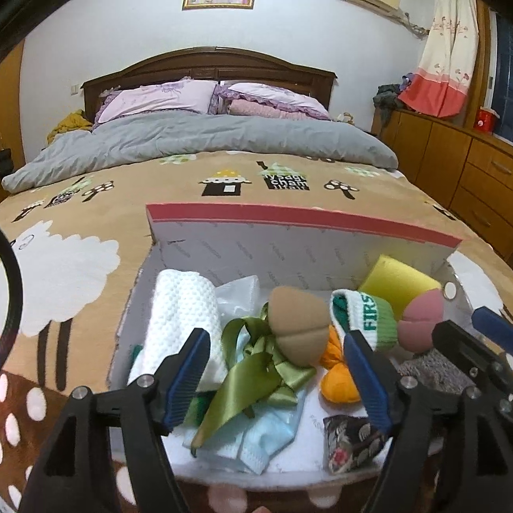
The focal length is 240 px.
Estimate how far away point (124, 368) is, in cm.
12.6
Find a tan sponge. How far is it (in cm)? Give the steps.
Location: (298, 325)
Endpoints: (292, 363), (302, 290)
Span in the image = √((302 − 292)² + (363 − 290)²) = 74 px
Real span ≈ 4.8 cm
Distance = focal length × real span ÷ span in the image = 240 × 4.8 ÷ 74 = 15.6 cm
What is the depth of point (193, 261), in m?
0.201
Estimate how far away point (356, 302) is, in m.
0.173
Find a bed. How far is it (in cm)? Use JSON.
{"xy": [68, 252], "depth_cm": 25.9}
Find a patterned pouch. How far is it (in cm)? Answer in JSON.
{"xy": [350, 442], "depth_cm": 10.8}
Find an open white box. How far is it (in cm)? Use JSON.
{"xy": [246, 252], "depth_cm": 19.7}
